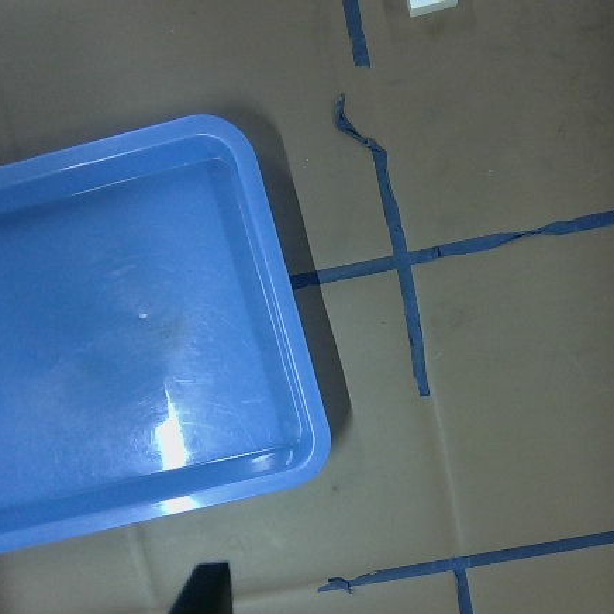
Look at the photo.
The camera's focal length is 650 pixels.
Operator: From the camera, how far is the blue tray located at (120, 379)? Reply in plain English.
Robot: 48.8 centimeters from the camera.
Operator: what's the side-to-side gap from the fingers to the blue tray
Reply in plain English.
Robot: It's 20.7 centimeters left.
